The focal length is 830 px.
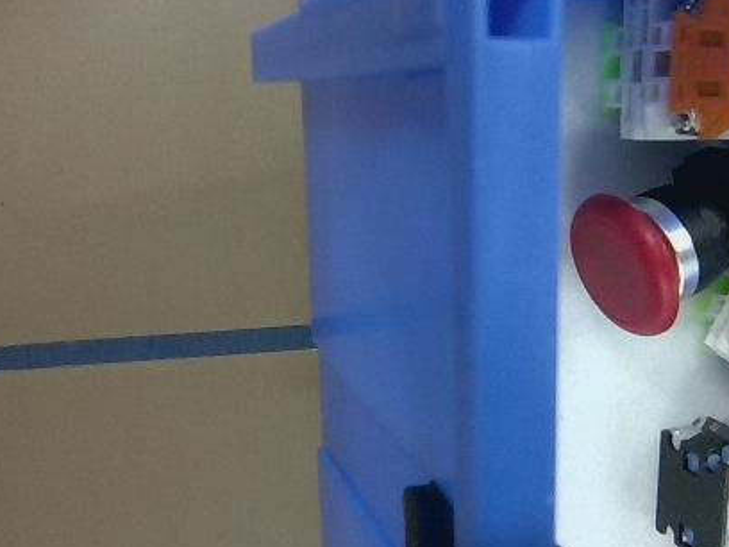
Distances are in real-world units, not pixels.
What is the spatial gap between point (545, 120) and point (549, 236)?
0.014m

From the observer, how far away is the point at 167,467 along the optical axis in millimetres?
335

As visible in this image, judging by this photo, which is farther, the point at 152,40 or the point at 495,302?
the point at 152,40

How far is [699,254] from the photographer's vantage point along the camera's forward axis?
225 millimetres

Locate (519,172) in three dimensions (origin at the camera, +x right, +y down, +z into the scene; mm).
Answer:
(19, -12, 98)

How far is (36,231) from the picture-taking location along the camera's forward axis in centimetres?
32.4

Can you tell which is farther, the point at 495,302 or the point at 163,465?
the point at 163,465

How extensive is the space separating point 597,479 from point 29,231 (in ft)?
0.752

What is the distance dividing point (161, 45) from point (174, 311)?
102mm

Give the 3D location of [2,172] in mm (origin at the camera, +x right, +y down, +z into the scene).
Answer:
(-137, -39, 321)

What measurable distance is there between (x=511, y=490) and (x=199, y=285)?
237mm

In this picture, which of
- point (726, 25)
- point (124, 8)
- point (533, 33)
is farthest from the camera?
point (124, 8)

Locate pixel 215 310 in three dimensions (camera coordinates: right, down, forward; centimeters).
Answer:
(-5.8, 1.4, 32.8)

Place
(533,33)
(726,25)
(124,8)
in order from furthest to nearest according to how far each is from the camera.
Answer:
(124,8) > (726,25) > (533,33)

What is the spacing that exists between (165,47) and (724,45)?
0.202 meters

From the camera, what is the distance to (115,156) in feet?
1.053

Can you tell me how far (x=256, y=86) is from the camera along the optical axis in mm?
318

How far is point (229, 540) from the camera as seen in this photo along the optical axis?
339mm

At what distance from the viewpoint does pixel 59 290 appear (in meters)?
0.327

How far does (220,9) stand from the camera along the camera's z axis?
12.38 inches

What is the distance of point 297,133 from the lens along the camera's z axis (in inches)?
12.63

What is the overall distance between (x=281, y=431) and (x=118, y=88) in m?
0.147

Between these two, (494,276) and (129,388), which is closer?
(494,276)
